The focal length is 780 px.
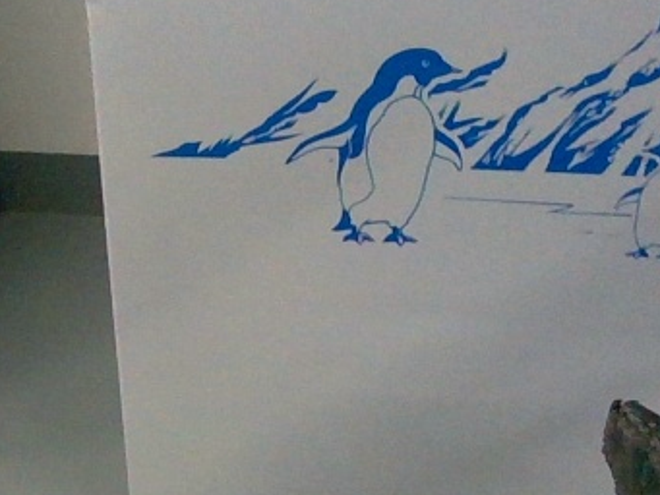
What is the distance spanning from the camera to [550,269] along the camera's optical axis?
0.456 meters

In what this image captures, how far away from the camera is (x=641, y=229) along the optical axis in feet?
1.453

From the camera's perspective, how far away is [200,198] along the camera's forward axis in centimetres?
43.3

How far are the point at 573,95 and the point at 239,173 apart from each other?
175 millimetres

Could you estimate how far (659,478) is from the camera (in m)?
0.093

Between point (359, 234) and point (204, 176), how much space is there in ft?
0.307

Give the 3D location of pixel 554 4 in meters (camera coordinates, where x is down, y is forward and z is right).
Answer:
(-0.114, 0.382, 0.104)

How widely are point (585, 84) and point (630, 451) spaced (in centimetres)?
33.2

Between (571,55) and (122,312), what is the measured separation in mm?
293

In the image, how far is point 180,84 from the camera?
1.315 ft

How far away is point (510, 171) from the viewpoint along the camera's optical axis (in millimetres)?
425

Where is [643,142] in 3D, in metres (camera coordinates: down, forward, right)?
(-0.054, 0.417, 0.158)

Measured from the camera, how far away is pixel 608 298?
467mm

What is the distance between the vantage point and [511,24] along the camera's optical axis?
38.6 cm

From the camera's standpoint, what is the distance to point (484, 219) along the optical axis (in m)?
0.440

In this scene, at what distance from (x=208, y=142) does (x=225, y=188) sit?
29mm

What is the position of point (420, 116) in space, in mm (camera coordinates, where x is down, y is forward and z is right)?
(-67, 411, 46)

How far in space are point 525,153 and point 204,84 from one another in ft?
0.563
